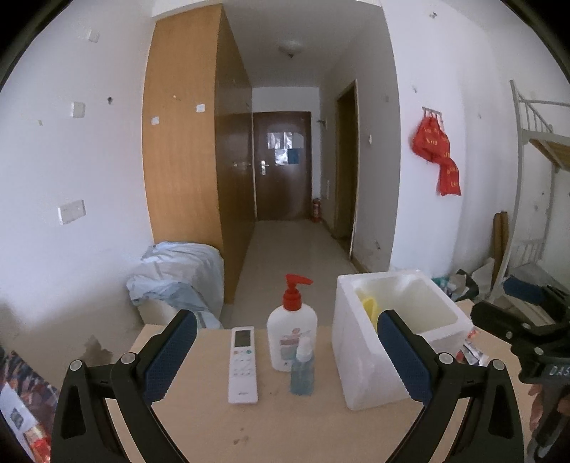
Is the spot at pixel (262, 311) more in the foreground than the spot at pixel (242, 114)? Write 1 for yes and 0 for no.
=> 1
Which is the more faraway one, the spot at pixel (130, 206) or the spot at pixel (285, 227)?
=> The spot at pixel (285, 227).
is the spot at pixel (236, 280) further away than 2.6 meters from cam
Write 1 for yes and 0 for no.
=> 0
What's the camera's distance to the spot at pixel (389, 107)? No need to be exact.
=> ~1.3 meters.
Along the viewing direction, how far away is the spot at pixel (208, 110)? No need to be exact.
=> ~1.2 meters.
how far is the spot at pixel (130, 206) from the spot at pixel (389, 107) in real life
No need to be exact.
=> ~2.0 meters.
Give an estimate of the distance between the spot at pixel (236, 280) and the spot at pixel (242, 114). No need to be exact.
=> ~2.0 meters.
